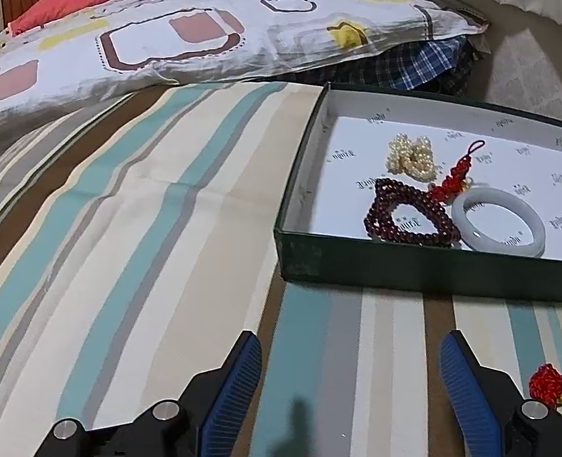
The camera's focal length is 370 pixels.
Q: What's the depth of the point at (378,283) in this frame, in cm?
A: 18.4 centimetres
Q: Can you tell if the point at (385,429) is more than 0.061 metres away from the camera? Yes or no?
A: yes
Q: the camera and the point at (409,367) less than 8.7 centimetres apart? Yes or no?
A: no
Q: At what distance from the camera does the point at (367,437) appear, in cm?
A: 13.0 centimetres
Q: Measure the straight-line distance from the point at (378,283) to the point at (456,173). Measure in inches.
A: 4.5 inches
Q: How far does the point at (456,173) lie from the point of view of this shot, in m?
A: 0.238 metres
